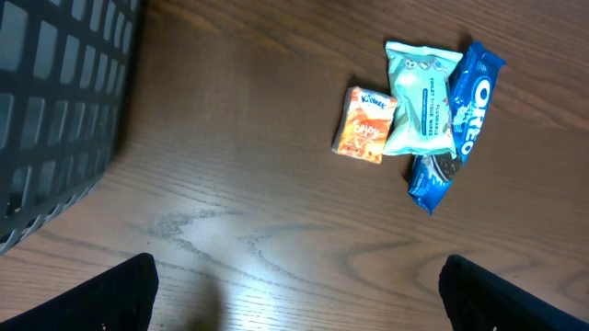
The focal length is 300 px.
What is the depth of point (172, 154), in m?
0.315
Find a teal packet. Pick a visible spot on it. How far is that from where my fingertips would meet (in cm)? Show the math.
Where the fingertips would meet: at (294, 271), depth ≈ 9.5 cm
Teal packet: at (421, 65), depth ≈ 31.0 cm
Forward = object depth − fingertip depth = 31.0 − 9.5 = 21.5 cm
Right of the fingertips ≈ 13.1 cm
Down from the fingertips ≈ -13.9 cm
Straight-line distance = √(forward² + right² + down²) = √(21.5² + 13.1² + (-13.9)²) = 28.8 cm
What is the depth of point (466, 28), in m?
0.349
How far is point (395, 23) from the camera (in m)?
0.335
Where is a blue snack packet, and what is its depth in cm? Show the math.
Pixel: (436, 168)
Edges: (419, 205), (490, 53)
Size in pixels = √((490 − 419)² + (205 − 53)²) = 168 px
Actual size ≈ 18.7 cm
Distance from the camera = focal length × actual size ÷ size in pixels = 300 × 18.7 ÷ 168 = 33.4 cm
